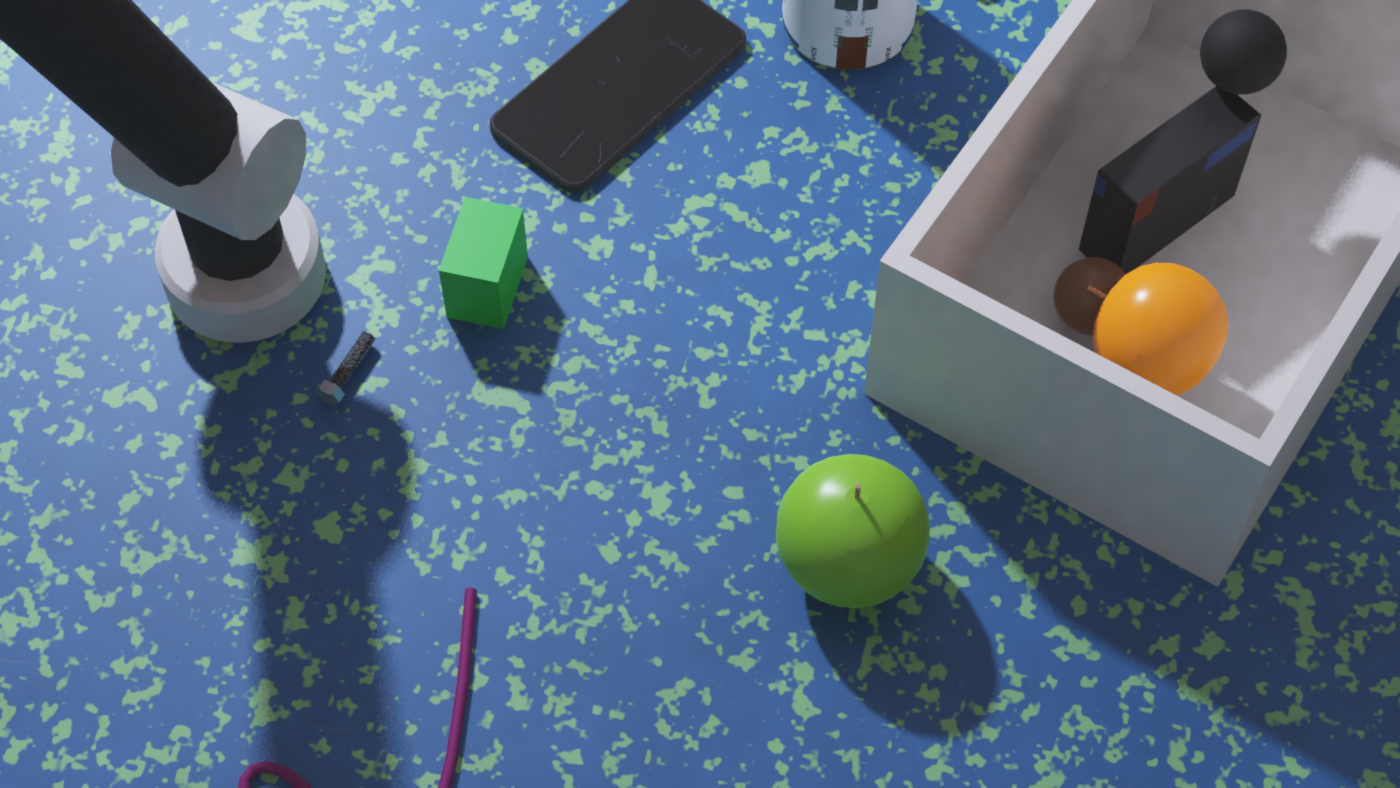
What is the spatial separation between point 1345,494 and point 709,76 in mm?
407

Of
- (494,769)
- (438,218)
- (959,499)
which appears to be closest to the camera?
(494,769)

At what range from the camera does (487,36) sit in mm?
1315

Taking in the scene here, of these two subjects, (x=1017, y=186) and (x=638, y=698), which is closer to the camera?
(x=638, y=698)

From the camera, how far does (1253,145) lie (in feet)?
4.180

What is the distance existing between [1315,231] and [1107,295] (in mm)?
154

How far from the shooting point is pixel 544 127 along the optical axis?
1.272 meters

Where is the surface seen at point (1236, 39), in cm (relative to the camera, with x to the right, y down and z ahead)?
(26.7, -17.6, 117.1)

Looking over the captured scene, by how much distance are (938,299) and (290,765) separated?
1.214ft

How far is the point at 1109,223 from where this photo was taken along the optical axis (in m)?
1.198

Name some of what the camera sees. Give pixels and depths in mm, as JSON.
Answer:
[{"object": "box", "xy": [1169, 180], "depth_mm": 1174}, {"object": "block", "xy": [484, 262], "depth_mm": 1184}]

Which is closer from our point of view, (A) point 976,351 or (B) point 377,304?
(A) point 976,351

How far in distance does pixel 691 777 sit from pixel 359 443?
244mm

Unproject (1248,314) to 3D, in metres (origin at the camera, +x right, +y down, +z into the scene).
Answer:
(0.284, -0.041, 1.218)

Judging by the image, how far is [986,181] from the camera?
3.803 ft

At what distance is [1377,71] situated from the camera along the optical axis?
124.0 cm

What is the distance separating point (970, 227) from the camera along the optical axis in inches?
46.37

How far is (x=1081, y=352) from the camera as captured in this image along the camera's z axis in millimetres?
1068
